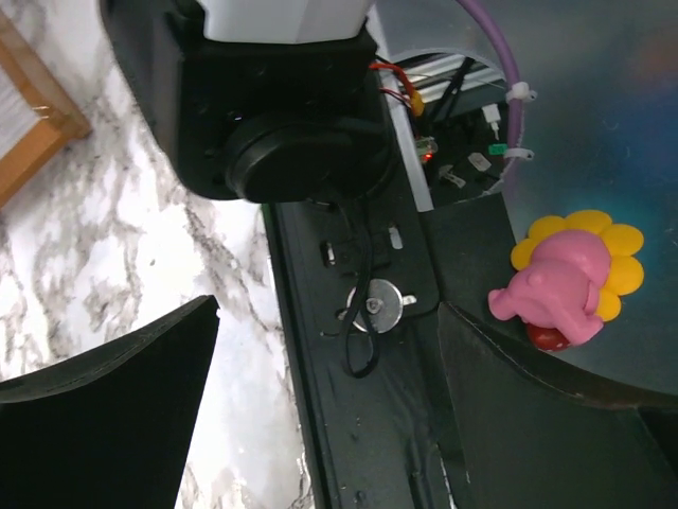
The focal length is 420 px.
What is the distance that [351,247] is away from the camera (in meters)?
0.232

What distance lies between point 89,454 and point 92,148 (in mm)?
278

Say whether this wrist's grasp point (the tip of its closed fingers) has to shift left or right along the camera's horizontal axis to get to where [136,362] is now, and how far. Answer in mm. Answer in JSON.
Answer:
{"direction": "left", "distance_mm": 40}

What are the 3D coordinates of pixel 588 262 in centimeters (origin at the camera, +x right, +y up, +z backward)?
(10.7, -0.1, -17.8)

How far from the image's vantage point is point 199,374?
133 millimetres

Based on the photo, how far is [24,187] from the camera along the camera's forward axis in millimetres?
300

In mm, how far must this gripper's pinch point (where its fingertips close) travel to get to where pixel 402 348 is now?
89

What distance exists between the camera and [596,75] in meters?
0.224

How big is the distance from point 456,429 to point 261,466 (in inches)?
4.32

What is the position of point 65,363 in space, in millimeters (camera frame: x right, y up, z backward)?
(-61, -23, -90)

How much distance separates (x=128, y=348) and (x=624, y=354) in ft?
0.710

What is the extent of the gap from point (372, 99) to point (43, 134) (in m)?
0.242

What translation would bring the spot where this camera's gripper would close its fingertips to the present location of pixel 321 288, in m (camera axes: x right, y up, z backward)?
(-0.005, 0.002, -0.086)

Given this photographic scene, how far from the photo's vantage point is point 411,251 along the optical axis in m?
0.225

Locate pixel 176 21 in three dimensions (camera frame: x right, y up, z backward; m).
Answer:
(-0.039, 0.056, -0.097)

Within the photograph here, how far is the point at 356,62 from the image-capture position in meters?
0.118

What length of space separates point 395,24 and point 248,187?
18.9cm

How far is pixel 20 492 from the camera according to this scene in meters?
0.063

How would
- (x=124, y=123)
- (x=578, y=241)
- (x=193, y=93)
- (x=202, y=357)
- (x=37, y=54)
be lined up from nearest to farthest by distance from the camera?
(x=193, y=93), (x=202, y=357), (x=578, y=241), (x=124, y=123), (x=37, y=54)

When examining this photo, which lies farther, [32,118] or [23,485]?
[32,118]

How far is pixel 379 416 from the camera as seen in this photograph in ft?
0.726

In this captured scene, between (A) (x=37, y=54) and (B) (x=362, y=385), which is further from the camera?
(A) (x=37, y=54)

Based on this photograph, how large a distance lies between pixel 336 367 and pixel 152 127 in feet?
0.506

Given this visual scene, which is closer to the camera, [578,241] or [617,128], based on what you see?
[578,241]

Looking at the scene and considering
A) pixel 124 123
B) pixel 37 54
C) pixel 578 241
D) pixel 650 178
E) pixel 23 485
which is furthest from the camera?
pixel 37 54

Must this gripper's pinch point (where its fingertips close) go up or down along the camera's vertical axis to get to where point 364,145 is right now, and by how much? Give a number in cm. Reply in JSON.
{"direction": "up", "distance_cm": 6.0}

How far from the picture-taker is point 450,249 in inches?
8.84
